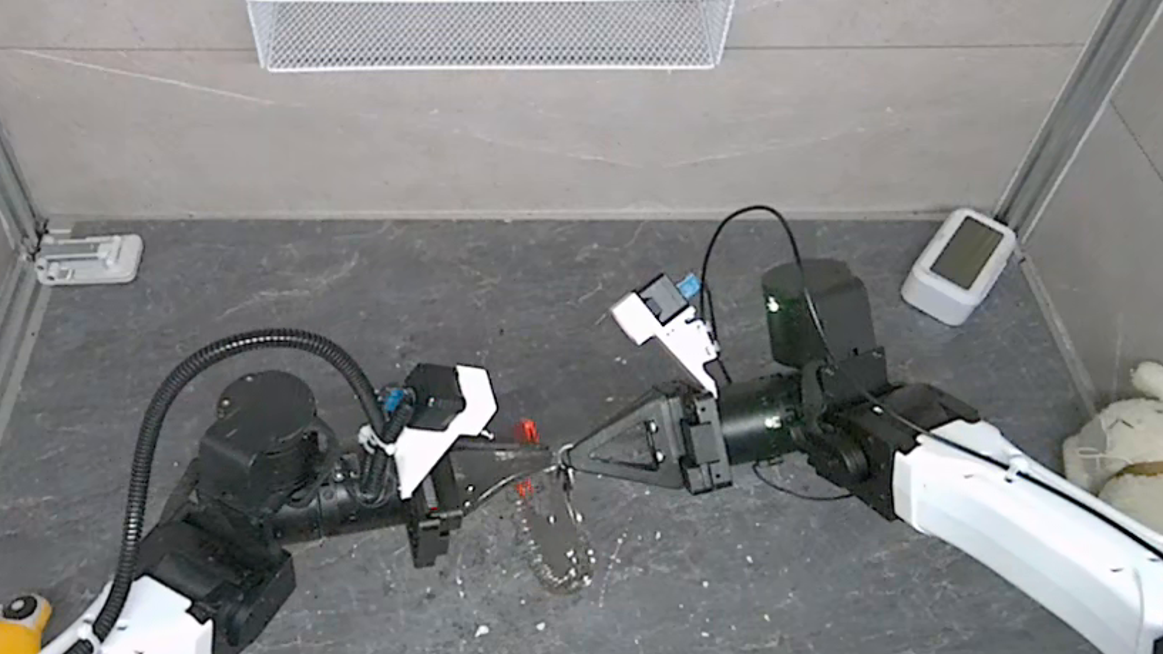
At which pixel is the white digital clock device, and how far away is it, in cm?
(971, 251), 114.9 cm
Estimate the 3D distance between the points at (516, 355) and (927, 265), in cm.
46.2
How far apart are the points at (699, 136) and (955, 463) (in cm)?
65.9
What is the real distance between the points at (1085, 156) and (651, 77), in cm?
50.8
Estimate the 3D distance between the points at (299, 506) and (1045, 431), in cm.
80.5
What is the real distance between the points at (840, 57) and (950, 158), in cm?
21.4
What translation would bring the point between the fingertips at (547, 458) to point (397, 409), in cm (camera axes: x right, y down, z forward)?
-9.2, -4.4, -11.5
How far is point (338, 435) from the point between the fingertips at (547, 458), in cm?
15.8
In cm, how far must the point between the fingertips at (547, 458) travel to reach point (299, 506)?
17.2
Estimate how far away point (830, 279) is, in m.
0.682
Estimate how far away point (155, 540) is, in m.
0.607
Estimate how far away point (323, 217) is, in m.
1.255
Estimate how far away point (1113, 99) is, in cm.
110.7
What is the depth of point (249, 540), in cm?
61.8
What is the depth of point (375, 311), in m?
1.152
